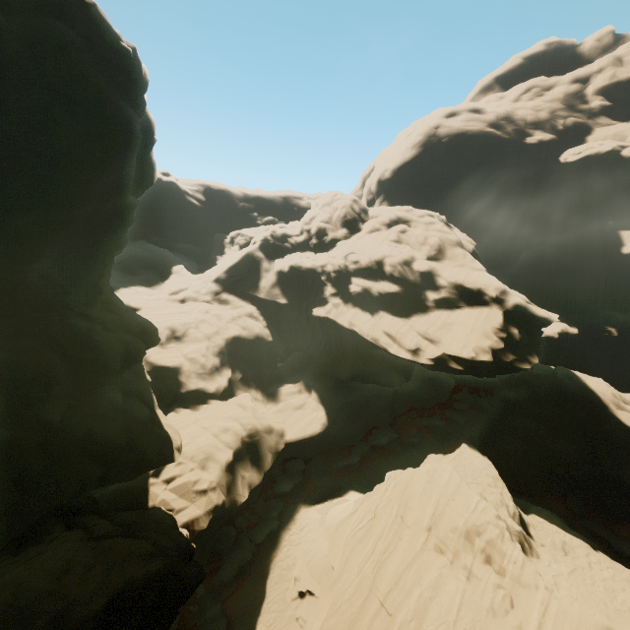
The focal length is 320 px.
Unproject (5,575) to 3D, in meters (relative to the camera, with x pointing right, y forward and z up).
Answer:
(-9.76, 9.93, -8.21)

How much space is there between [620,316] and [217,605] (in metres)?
62.7

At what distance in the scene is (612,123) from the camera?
64750 millimetres

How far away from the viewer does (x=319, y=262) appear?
1555 inches

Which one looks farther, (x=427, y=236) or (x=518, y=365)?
(x=427, y=236)

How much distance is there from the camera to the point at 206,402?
88.6ft

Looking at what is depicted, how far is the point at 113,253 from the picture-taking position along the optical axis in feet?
59.6

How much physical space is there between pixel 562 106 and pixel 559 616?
93629mm

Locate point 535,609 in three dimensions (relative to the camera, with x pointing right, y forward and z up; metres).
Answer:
(9.42, 13.48, -12.62)

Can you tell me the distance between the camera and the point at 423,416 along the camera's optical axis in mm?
41812

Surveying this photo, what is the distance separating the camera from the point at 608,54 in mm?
68938

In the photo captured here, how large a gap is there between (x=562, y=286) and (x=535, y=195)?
860 inches

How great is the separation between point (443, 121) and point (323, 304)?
6326 cm

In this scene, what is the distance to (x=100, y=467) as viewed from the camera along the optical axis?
43.7 feet

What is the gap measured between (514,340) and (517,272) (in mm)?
41104

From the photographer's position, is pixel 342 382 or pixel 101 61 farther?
pixel 342 382

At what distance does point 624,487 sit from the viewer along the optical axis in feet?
81.0

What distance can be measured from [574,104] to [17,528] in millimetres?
104948

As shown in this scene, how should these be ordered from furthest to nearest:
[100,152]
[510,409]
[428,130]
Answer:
[428,130], [510,409], [100,152]

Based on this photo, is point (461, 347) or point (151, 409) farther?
point (461, 347)

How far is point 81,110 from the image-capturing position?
48.6ft

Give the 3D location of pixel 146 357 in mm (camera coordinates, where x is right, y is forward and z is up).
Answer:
(-14814, 27641, -3757)

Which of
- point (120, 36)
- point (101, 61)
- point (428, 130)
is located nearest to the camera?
point (101, 61)
